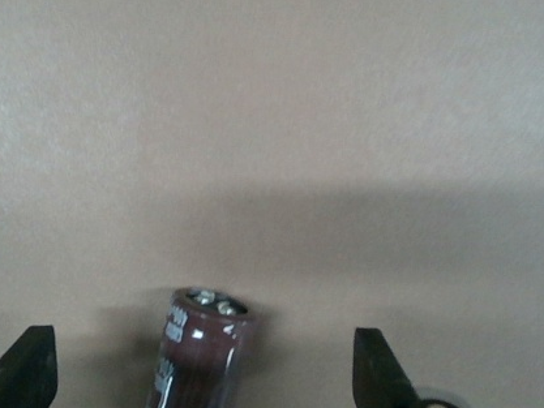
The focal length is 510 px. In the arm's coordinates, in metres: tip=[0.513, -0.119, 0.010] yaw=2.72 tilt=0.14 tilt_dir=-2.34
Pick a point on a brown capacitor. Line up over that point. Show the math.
Brown capacitor: at (210, 327)
Where the gripper would land: (204, 355)
Gap right in the image ≈ 0.003 m
Gap up in the image ≈ 0.011 m
Image right, in the arm's axes = (cos(yaw), sin(yaw)) = (cos(2.72), sin(2.72)) = (-0.912, 0.409)
Image up, in the arm's axes = (-sin(yaw), cos(yaw)) = (-0.409, -0.912)
Move = gap right × image right + gap up × image up = 0.003 × (-0.912, 0.409) + 0.011 × (-0.409, -0.912) = (-0.007, -0.009) m
Goal = tip + move = (0.513, -0.119) + (-0.007, -0.009) = (0.506, -0.128) m
Distance to move = √((-0.007)² + (-0.009)²) = 0.011 m
Lined up already (within 0.02 m)? 0.011 < 0.02, so yes
